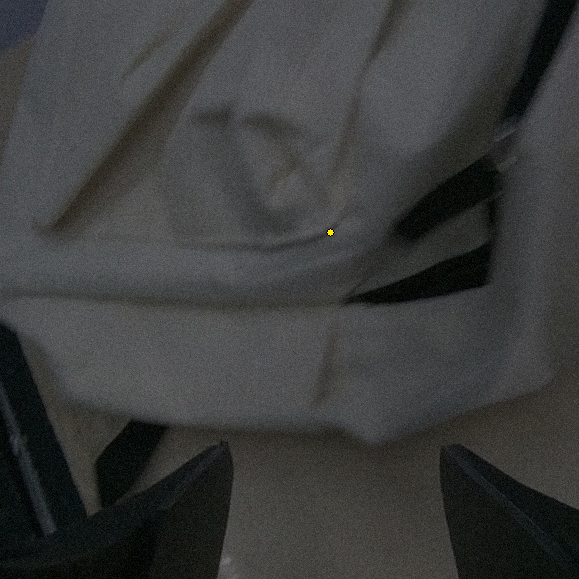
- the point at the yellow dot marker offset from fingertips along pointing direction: 9.4 centimetres
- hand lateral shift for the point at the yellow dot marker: Left by 0.2 centimetres
